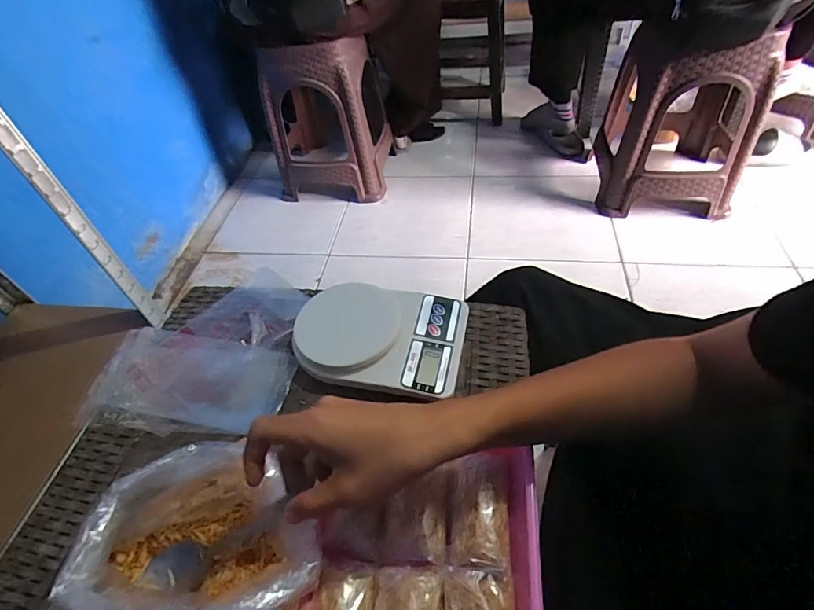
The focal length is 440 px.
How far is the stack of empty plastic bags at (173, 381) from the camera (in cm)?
47.9
